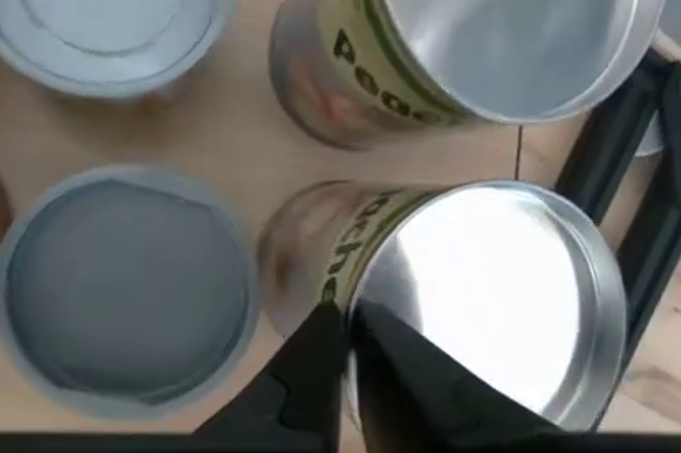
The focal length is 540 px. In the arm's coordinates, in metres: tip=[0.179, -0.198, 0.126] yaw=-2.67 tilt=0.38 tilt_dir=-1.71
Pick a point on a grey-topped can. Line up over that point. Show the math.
Grey-topped can: pixel (121, 293)
Going straight down, the gripper lands at: (260, 271)
Error right in the image ≈ -0.047 m
Error up in the image ≈ 0.002 m
Image right, in the arm's axes = (cos(yaw), sin(yaw)) = (cos(-2.67), sin(-2.67)) = (-0.891, -0.454)
Image up, in the arm's axes = (-sin(yaw), cos(yaw)) = (0.454, -0.891)
Move = error right × image right + error up × image up = -0.047 × (-0.891, -0.454) + 0.002 × (0.454, -0.891) = (0.043, 0.020) m
New position = tip + move = (0.179, -0.198) + (0.043, 0.020) = (0.222, -0.178) m
Distance to move = √(0.043² + 0.020²) = 0.047 m
Lined up to begin with (within 0.02 m)? 0.047 ≥ 0.02, so no
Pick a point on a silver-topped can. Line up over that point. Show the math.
Silver-topped can: pixel (488, 324)
Going straight down, the gripper lands at: (260, 271)
Error right in the image ≈ 0.036 m
Error up in the image ≈ -0.003 m
Image right, in the arm's axes = (cos(yaw), sin(yaw)) = (cos(-2.67), sin(-2.67)) = (-0.891, -0.454)
Image up, in the arm's axes = (-sin(yaw), cos(yaw)) = (0.454, -0.891)
Move = error right × image right + error up × image up = 0.036 × (-0.891, -0.454) + (-0.003) × (0.454, -0.891) = (-0.033, -0.014) m
New position = tip + move = (0.179, -0.198) + (-0.033, -0.014) = (0.146, -0.212) m
Distance to move = √((-0.033)² + (-0.014)²) = 0.036 m
Lined up to begin with (within 0.02 m)? 0.036 ≥ 0.02, so no
